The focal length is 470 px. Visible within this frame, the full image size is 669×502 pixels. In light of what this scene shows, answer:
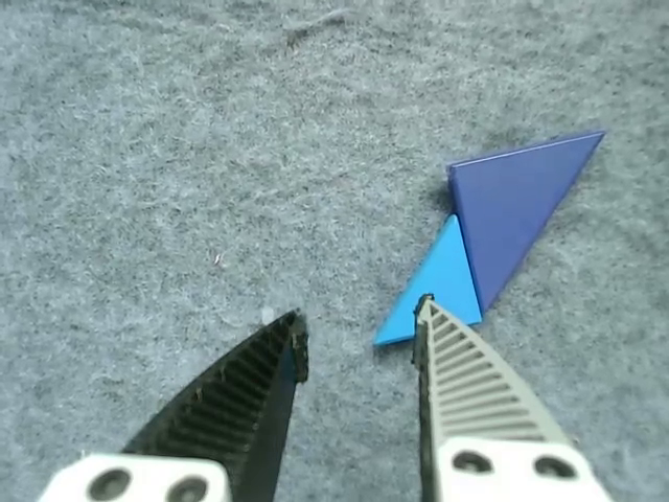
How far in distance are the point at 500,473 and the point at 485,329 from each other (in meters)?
0.087

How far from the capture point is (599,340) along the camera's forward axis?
15.0 cm

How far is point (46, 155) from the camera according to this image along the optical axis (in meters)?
0.165

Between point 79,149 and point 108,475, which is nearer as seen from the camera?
point 108,475

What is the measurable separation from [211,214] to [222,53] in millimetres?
54

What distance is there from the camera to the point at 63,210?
16.4 cm

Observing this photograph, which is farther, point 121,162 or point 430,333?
point 121,162

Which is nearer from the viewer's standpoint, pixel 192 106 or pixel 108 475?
pixel 108 475

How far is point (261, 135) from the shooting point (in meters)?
0.158

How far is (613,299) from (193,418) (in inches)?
5.16

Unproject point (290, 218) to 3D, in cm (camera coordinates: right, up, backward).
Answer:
(-1.5, 1.1, -15.8)

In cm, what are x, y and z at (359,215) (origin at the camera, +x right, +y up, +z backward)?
(0.8, 1.2, -15.6)

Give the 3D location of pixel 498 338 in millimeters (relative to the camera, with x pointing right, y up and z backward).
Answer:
(53, -28, -153)

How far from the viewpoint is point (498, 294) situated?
144 mm

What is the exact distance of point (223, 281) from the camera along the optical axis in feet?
0.523

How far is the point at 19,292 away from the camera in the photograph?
16.6cm

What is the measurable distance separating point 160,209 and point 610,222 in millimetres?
147

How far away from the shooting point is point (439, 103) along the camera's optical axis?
15.3cm

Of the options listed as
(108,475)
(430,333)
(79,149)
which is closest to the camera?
(108,475)

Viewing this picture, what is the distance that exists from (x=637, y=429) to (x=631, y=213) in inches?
2.68

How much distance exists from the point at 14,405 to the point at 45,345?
0.081 ft

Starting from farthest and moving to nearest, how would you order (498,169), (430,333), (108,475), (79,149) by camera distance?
(79,149), (498,169), (430,333), (108,475)

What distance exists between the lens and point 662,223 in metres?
0.149
